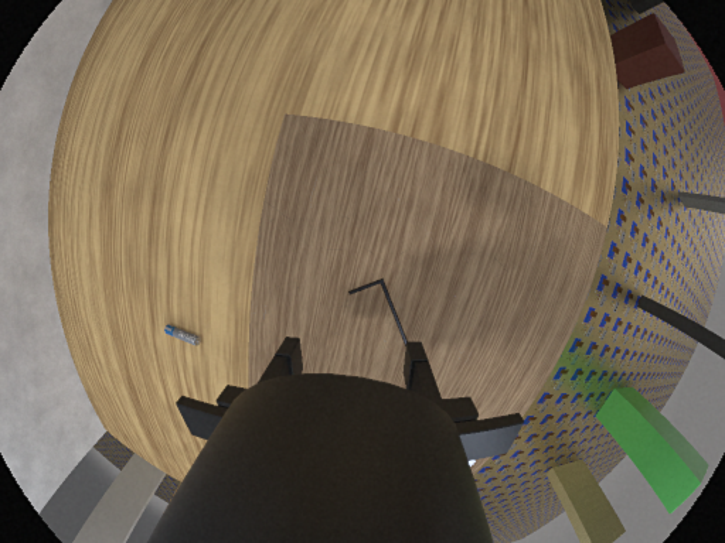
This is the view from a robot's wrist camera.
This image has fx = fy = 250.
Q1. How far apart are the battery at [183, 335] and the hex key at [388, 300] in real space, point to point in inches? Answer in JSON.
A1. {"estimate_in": 8.0}

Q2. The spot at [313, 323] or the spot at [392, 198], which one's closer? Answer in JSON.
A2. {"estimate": "spot at [392, 198]"}

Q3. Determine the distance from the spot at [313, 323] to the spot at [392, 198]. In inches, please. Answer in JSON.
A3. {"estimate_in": 4.6}

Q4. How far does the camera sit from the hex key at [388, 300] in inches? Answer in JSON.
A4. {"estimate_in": 7.6}

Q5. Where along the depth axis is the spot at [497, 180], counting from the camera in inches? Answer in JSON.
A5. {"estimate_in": 6.6}

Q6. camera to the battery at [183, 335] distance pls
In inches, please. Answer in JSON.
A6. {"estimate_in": 8.0}

